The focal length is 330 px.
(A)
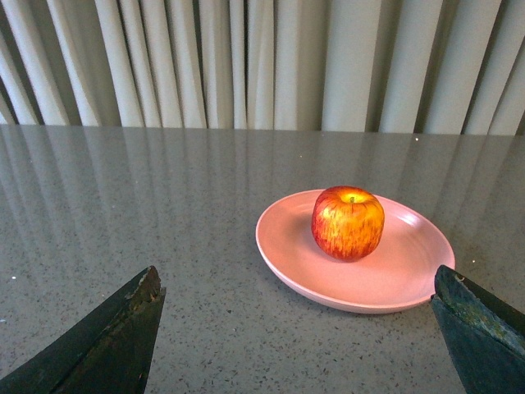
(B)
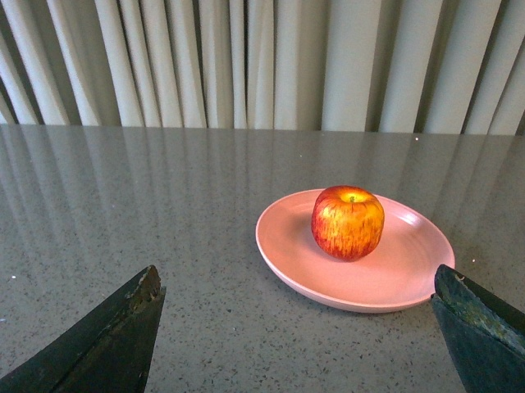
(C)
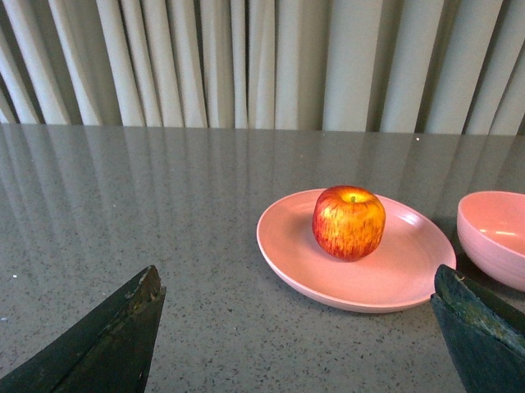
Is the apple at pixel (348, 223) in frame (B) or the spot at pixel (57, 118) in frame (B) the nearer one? Closer: the apple at pixel (348, 223) in frame (B)
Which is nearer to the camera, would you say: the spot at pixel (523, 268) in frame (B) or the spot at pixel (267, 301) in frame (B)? The spot at pixel (267, 301) in frame (B) is closer.
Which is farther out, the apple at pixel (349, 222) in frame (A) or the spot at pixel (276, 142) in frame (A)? Looks like the spot at pixel (276, 142) in frame (A).
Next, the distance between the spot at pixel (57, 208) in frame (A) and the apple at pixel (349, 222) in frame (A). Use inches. Somewhere around 14.6 in.
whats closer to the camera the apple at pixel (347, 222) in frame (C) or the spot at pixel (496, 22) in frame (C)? I'd say the apple at pixel (347, 222) in frame (C).
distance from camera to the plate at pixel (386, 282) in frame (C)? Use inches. Roughly 12.2 in.
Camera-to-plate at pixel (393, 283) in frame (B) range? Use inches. Roughly 12.2 in.
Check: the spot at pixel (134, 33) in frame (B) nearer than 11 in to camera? no
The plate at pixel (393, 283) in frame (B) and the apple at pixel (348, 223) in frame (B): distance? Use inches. Estimated: 2.9 in.
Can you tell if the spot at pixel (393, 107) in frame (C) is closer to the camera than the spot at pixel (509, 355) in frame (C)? no
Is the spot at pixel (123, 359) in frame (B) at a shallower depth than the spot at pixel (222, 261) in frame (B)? yes
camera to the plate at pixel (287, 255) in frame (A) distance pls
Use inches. It's roughly 13.4 in from the lens.
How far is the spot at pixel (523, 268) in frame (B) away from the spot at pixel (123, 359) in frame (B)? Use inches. That's roughly 15.9 in.
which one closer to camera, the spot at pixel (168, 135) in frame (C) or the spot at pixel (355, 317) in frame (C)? I'd say the spot at pixel (355, 317) in frame (C).
